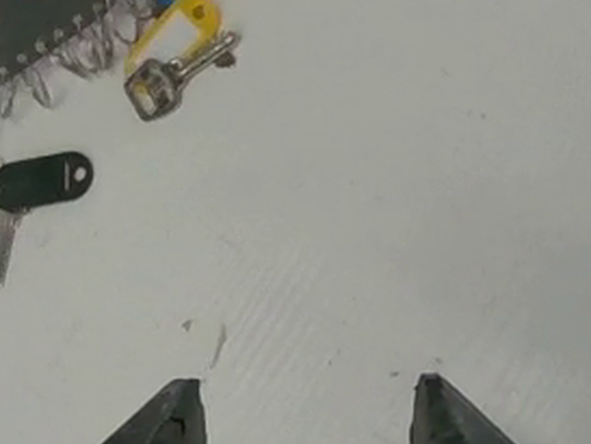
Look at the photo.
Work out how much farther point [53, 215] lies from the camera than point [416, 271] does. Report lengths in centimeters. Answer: 5.9 cm
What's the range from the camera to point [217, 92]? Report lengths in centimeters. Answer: 39.4 cm
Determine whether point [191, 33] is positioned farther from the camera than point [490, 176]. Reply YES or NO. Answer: YES
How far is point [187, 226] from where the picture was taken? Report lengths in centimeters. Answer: 38.3 cm
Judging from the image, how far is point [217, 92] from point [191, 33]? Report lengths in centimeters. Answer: 2.9 cm
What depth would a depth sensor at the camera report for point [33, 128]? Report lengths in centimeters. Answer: 42.1 cm
